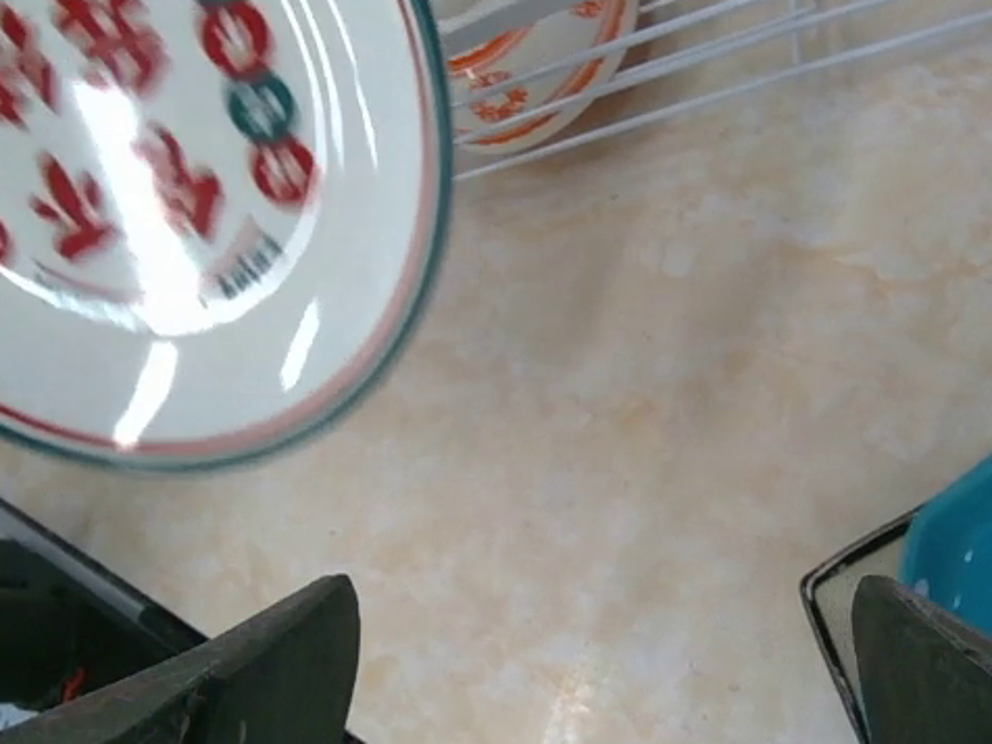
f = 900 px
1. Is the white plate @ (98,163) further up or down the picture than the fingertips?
up
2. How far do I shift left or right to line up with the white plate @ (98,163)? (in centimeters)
left by 13.9 centimetres
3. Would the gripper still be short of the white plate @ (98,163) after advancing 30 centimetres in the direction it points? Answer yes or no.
no
